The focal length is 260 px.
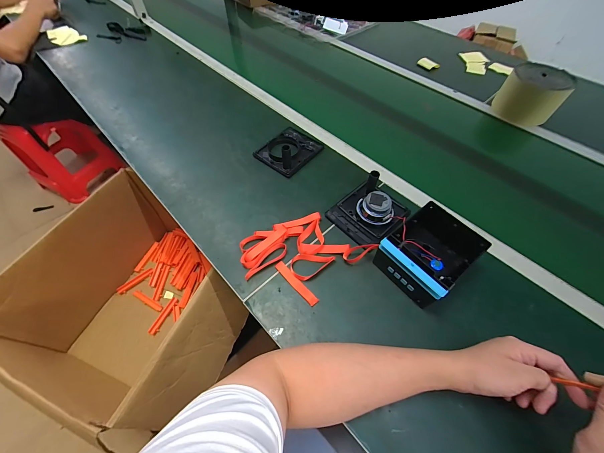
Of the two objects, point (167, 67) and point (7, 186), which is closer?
point (167, 67)

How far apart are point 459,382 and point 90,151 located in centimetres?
210.9

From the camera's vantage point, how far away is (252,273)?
46.7 centimetres

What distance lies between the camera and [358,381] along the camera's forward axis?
1.070ft

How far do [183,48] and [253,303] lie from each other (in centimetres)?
99.6

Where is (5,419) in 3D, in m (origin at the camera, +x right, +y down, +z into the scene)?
(-1.051, 0.683, 0.924)

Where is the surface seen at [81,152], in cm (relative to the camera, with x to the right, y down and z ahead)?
(-138.1, -46.0, 163.0)

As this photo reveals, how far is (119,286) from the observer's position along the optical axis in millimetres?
864

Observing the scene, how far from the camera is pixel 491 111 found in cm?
78.5

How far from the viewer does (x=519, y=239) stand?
0.74 m

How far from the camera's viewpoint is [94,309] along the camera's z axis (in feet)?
2.65

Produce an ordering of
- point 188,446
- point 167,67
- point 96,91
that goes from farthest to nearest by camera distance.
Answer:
point 167,67
point 96,91
point 188,446

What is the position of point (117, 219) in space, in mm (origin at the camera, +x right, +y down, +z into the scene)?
(-558, -21, 789)

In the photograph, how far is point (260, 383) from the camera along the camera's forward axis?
10.86 inches

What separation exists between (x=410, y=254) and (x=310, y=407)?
0.26 m

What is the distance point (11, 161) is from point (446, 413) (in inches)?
92.81

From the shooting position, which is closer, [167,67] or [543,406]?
[543,406]

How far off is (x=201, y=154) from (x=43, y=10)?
1048 millimetres

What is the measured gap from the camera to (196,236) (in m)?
0.52

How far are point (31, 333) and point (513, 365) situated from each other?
1009 mm

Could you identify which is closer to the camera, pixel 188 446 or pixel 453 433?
pixel 188 446

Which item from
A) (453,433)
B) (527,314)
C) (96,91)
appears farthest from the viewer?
(96,91)

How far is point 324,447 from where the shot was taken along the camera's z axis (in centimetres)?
45.4
